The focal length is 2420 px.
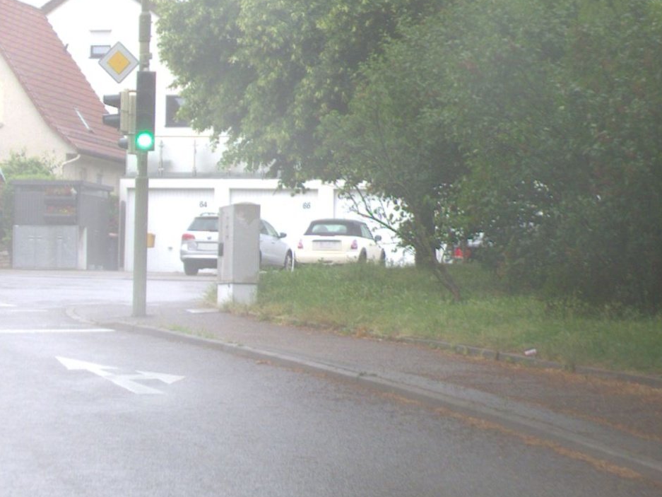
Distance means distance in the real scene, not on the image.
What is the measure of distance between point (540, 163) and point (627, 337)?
4.36m

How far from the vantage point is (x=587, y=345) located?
22.0 metres

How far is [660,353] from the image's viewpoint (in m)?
21.1

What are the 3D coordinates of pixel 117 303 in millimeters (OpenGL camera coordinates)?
(-2978, -765, -33832)

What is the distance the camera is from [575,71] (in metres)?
28.0

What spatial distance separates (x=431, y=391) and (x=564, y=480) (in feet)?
19.2

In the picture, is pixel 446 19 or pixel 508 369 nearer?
pixel 508 369

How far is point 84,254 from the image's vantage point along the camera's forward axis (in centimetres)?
6096

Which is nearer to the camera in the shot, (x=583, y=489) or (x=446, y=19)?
(x=583, y=489)

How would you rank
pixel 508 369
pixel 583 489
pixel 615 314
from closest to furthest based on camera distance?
pixel 583 489, pixel 508 369, pixel 615 314

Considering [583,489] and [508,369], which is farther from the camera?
[508,369]

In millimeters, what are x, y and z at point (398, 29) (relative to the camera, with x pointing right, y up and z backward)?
(975, 3173, -35307)

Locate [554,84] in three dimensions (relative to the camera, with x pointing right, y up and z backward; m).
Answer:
(2.47, 1.80, -26.74)

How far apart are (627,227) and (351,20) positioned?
10.1 meters

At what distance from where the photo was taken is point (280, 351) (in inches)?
956

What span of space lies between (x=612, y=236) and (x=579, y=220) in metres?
0.58

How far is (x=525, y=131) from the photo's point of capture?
89.1 ft

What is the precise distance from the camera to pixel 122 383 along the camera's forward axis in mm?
19721

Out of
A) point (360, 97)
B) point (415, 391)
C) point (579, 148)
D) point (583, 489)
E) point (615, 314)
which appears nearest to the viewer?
point (583, 489)

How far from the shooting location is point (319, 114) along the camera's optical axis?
1386 inches

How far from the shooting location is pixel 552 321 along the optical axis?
2442 centimetres

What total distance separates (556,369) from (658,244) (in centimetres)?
633

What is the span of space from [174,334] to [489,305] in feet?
11.7
